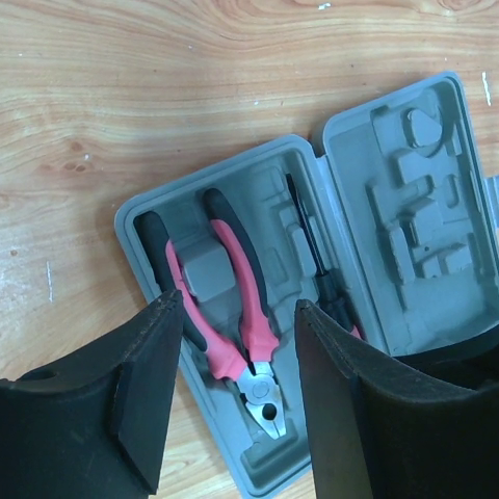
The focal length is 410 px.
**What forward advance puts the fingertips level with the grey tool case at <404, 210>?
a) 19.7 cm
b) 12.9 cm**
b

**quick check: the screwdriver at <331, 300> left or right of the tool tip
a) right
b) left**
a

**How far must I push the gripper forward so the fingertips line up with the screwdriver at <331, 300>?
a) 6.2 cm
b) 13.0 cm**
a

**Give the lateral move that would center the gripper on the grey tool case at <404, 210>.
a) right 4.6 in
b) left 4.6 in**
a

